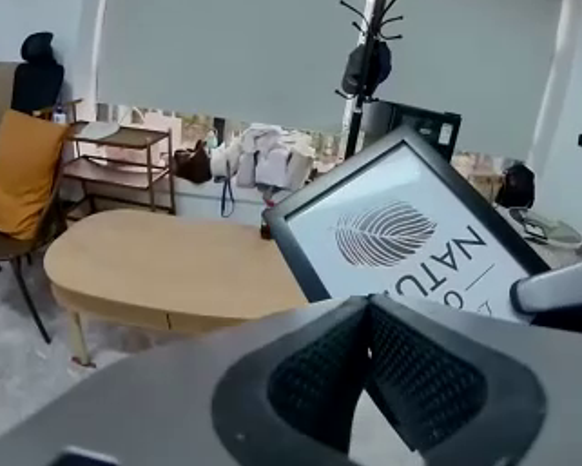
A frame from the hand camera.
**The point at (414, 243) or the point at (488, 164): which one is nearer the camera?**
the point at (414, 243)

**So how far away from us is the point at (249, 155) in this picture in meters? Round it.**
roughly 1.6 metres

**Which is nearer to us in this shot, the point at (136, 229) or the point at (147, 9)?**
the point at (136, 229)

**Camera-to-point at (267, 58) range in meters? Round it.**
roughly 1.5 metres

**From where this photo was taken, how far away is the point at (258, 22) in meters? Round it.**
roughly 1.4 metres

